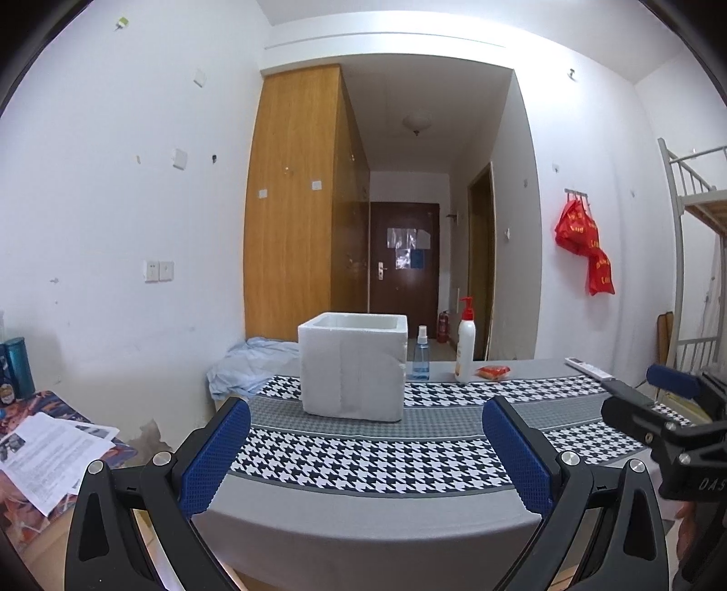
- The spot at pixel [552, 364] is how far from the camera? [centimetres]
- Roughly 70.0 centimetres from the viewpoint.
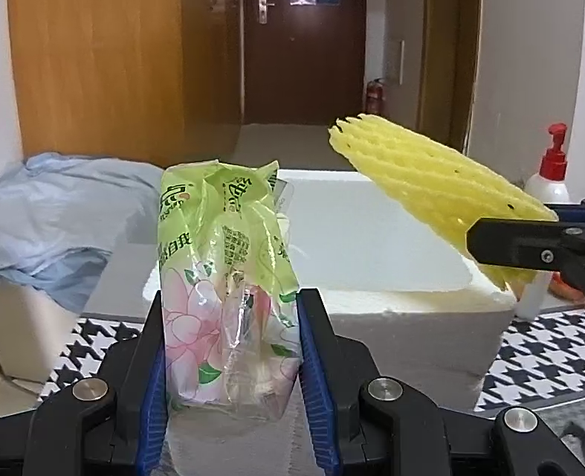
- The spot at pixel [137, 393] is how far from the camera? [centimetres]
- Roughly 8.1 centimetres from the viewpoint.
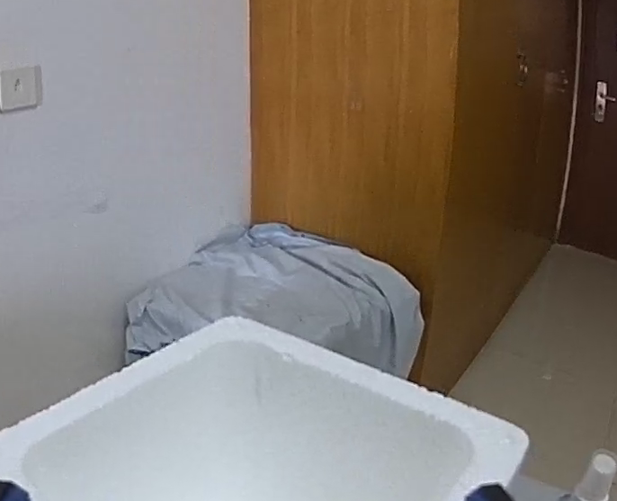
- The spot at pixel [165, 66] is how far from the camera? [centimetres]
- Roughly 124.5 centimetres from the viewpoint.
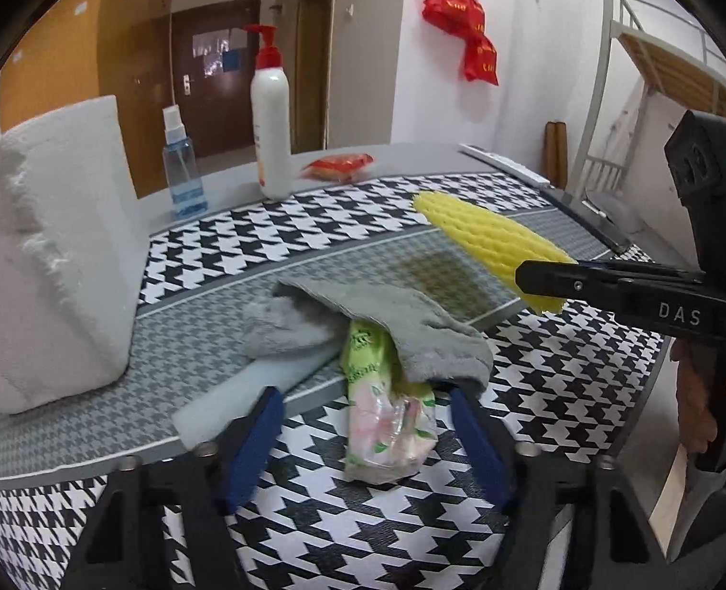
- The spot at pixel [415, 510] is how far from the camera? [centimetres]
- Roughly 10.1 centimetres from the viewpoint.
